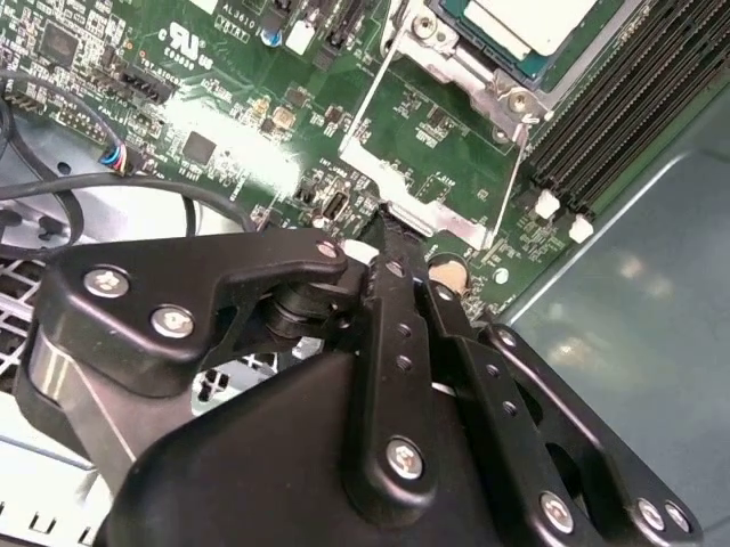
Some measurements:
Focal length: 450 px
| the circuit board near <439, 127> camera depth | 18 cm |
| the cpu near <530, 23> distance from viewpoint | 16 cm |
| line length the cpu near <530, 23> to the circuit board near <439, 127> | 5 cm |
